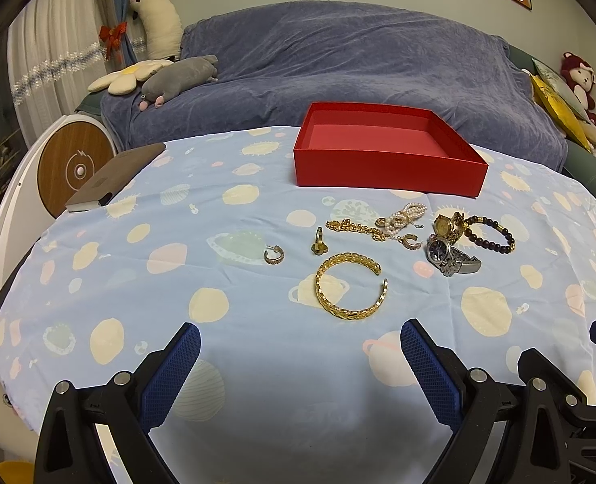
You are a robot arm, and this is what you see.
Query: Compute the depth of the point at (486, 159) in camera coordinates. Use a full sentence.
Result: Looking through the camera, the point at (486, 159) is about 0.355 meters away.
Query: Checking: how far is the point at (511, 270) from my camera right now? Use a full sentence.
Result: The point at (511, 270) is at a depth of 0.182 meters.
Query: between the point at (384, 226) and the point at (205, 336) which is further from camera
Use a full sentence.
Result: Of the point at (384, 226) and the point at (205, 336), the one farther from the camera is the point at (384, 226).
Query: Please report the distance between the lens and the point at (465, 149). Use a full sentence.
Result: The camera is separated from the point at (465, 149) by 0.281 meters.
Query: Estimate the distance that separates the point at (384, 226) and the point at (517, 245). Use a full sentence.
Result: The straight-line distance between the point at (384, 226) and the point at (517, 245) is 0.170 meters.
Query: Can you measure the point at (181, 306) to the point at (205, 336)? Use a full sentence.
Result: In the real scene, the point at (181, 306) and the point at (205, 336) are separated by 0.037 meters, point to point.
